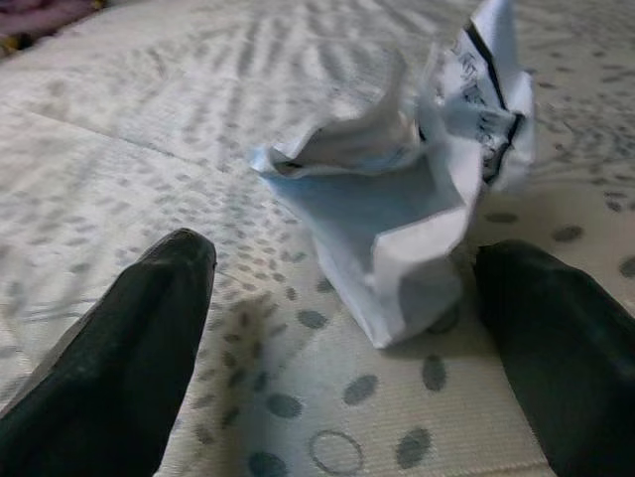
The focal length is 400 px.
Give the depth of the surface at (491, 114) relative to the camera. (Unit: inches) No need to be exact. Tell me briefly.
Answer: About 4 in from the camera.
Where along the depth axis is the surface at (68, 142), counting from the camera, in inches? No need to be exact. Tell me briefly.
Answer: About 11 in from the camera.
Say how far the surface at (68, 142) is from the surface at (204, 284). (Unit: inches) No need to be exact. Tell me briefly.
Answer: About 9 in, straight-line.
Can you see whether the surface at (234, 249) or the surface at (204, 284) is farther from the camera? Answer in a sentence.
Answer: The farther one is the surface at (234, 249).
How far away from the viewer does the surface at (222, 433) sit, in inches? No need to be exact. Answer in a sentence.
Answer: Its depth is about 3 in.
